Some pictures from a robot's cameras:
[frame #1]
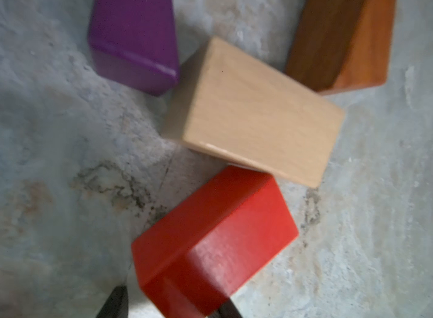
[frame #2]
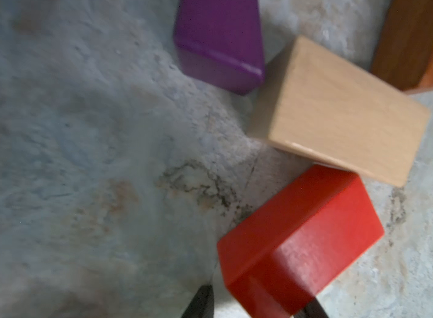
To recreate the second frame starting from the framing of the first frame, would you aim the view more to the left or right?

left

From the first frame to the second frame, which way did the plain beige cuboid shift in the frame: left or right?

right

